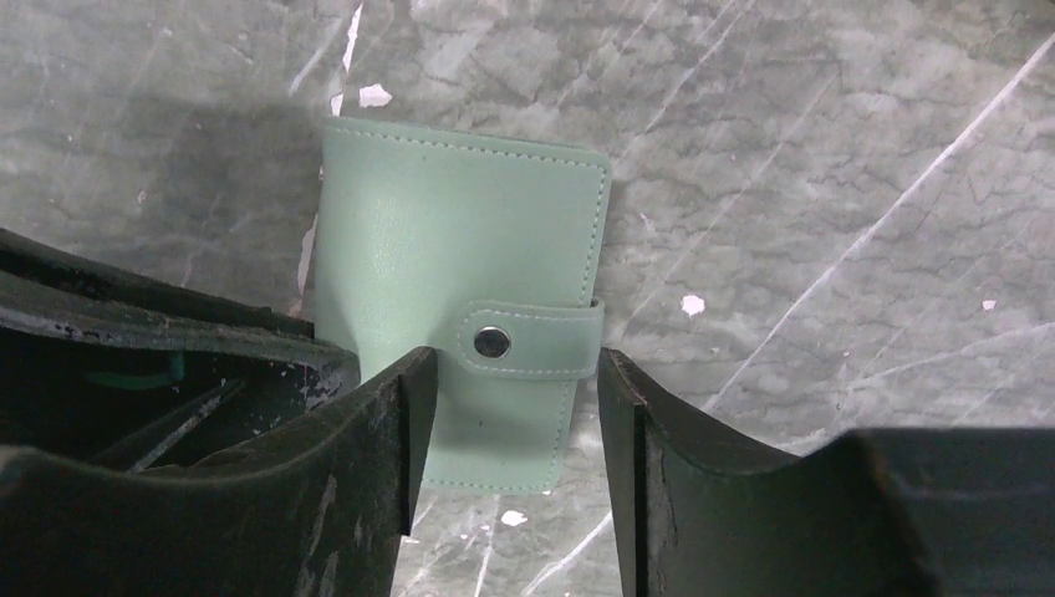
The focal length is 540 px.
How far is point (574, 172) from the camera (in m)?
0.143
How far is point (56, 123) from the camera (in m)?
0.148
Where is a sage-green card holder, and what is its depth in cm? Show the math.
Pixel: (463, 214)
Endpoints: (317, 298), (602, 317)
Apparent size = √((602 - 317)² + (317 - 298)²) = 286 px
Actual size ≈ 8.2 cm
Distance = focal length × actual size / apparent size = 540 × 8.2 / 286 = 15.5 cm
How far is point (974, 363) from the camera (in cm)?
17.9
